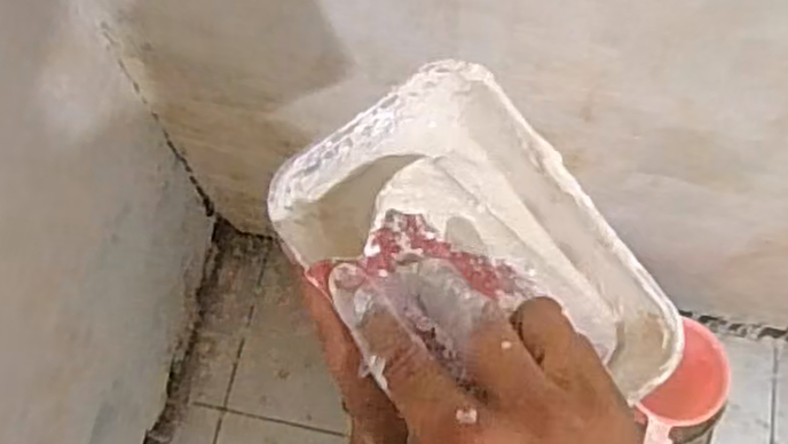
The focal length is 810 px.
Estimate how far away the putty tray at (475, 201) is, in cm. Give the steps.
Edges: (378, 100), (636, 403)
Actual size ≈ 17.3 cm
Size in pixels = √((636 - 378)² + (403 - 100)²) = 398 px
Distance from the camera = focal length · actual size / size in pixels = 810 · 17.3 / 398 = 35.2 cm
